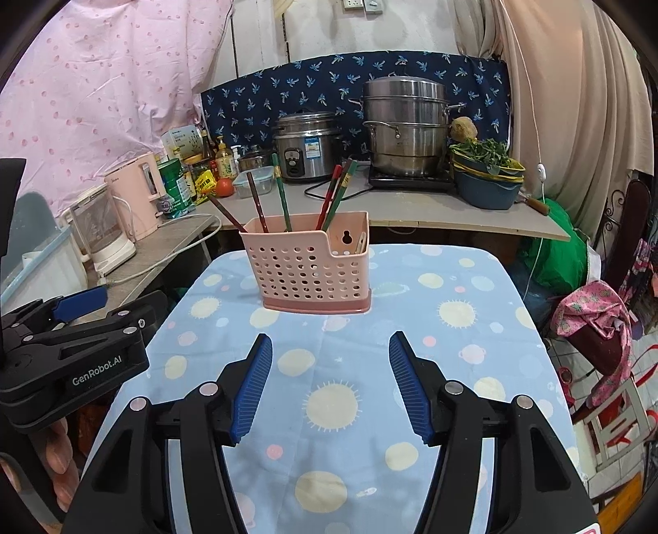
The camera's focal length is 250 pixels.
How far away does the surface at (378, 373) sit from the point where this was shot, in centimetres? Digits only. 30.4
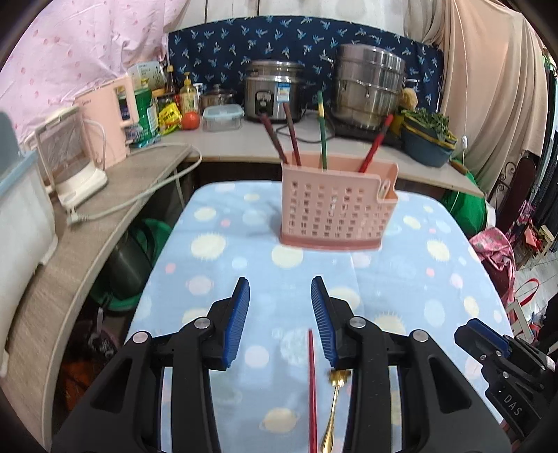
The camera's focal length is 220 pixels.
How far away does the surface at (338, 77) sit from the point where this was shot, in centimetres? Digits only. 60.9
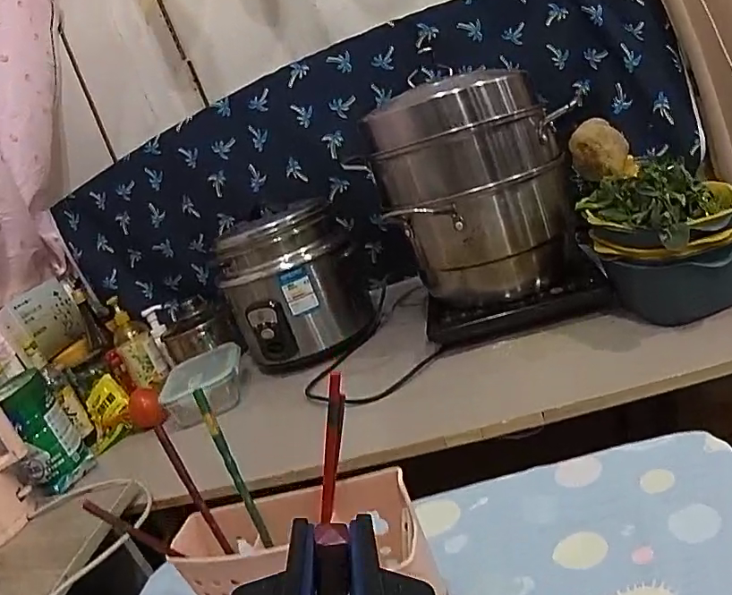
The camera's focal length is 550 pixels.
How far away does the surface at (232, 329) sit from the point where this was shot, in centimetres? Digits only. 114.6
